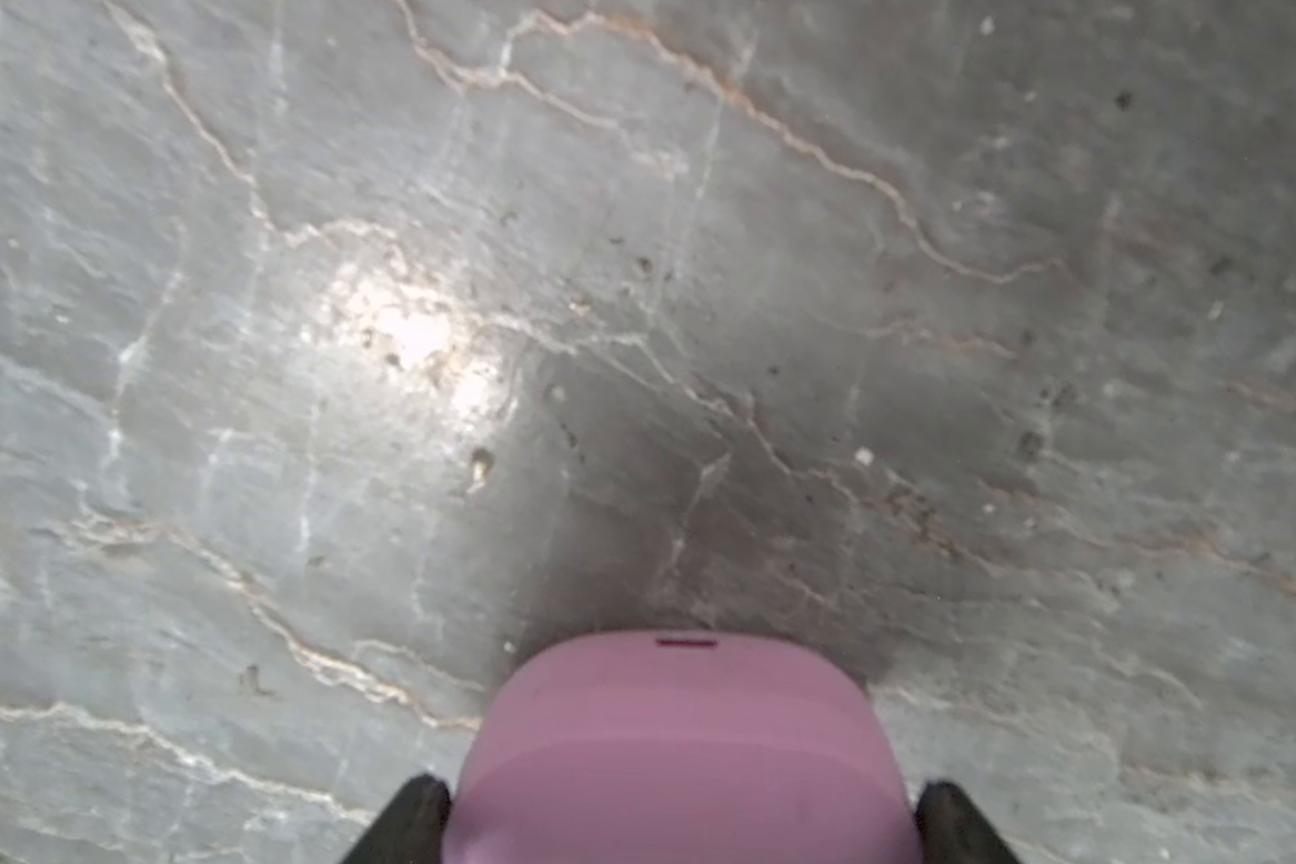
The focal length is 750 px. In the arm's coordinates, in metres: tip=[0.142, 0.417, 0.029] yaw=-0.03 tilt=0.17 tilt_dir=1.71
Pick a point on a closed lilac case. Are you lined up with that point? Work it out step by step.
Closed lilac case: at (677, 713)
Spot straight below the gripper: (680, 705)
Gap right in the picture ≈ 0.000 m
Gap up in the picture ≈ 0.014 m
Picture right, in the arm's axes = (cos(yaw), sin(yaw)) = (cos(-0.03), sin(-0.03)) = (1.000, -0.030)
Picture up, in the arm's axes = (-sin(yaw), cos(yaw)) = (0.030, 1.000)
Move = gap right · picture right + gap up · picture up = 0.000 · (1.000, -0.030) + 0.014 · (0.030, 1.000) = (0.000, 0.014) m
New position = tip + move = (0.142, 0.417) + (0.000, 0.014) = (0.142, 0.431) m
Length of the move = √(0.000² + 0.014²) = 0.014 m
Lined up (within 0.02 m)? 0.014 < 0.02, so yes
